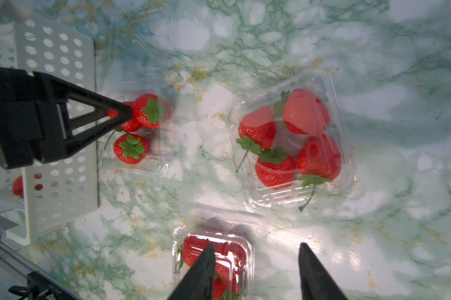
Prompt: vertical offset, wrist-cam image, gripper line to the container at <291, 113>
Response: Just 1.9 inches up.

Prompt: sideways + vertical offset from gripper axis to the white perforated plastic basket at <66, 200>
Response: Go 10.6 inches left and 3.2 inches down.

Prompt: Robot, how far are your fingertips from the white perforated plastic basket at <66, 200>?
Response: Looks like 12.2 inches.

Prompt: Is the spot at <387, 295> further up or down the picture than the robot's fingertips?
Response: In the picture, the spot at <387, 295> appears further down.

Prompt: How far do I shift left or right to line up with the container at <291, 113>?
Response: For the container at <291, 113>: 1.3 inches right.

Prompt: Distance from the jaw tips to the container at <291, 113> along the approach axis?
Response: The container at <291, 113>: 3.5 inches.

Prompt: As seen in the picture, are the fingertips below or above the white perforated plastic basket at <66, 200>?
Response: The fingertips appear below the white perforated plastic basket at <66, 200> in the picture.

